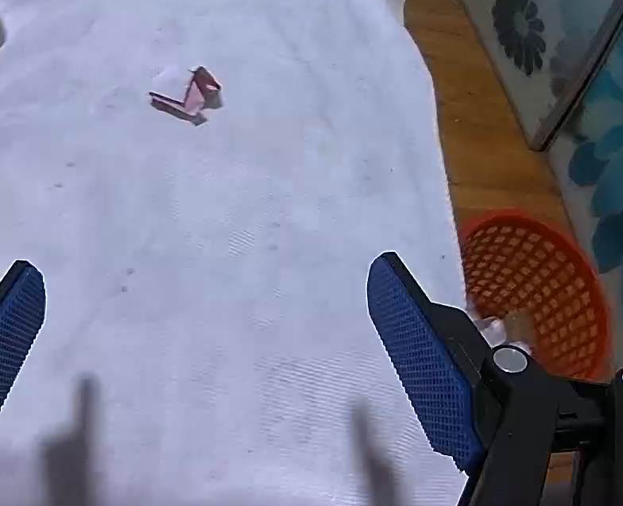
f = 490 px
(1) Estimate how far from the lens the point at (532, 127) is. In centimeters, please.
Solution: 112.4cm or so.
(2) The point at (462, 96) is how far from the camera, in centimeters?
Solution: The camera is 119.6cm from the point at (462, 96).
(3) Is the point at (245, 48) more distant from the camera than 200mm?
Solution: yep
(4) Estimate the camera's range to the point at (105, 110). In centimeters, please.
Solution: Somewhere near 23.0cm.
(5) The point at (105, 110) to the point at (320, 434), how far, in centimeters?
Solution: 18.8cm or so.
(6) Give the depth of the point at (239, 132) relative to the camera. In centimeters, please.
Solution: Roughly 24.5cm from the viewpoint.
